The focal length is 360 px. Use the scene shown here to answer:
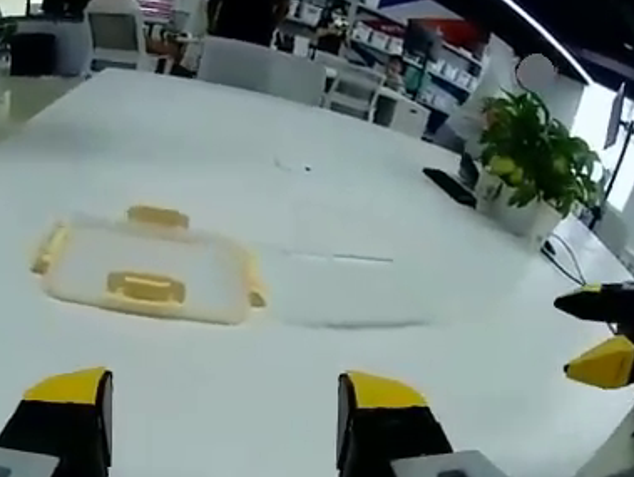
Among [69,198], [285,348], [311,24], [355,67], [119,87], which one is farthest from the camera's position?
[311,24]

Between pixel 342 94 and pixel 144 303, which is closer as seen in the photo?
pixel 144 303

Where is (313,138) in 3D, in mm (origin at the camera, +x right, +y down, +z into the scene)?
(-3, -228, 793)

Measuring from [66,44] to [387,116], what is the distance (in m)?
3.629

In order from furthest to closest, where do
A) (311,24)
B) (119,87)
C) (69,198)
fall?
(311,24)
(119,87)
(69,198)

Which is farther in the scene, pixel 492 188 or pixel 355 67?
pixel 355 67

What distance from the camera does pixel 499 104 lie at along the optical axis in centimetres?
76.1

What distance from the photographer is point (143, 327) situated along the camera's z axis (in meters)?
0.233

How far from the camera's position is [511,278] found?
0.551 meters

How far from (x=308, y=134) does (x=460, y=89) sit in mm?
5654

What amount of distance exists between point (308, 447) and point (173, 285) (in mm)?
151

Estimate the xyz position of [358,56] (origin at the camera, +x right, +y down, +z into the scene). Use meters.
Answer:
(0.768, -2.716, 4.887)

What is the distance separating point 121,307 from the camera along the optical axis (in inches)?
9.20

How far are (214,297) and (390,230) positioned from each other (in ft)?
1.036

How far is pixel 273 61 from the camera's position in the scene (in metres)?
1.076

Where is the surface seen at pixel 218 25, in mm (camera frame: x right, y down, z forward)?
(-619, -1489, 2088)

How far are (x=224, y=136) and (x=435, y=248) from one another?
0.415 metres

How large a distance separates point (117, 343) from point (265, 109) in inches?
31.69

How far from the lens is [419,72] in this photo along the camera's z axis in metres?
4.094

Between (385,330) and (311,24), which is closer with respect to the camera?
(385,330)

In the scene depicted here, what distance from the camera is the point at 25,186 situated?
29.5cm

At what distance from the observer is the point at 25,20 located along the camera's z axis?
2570 millimetres

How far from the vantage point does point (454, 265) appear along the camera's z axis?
20.08 inches
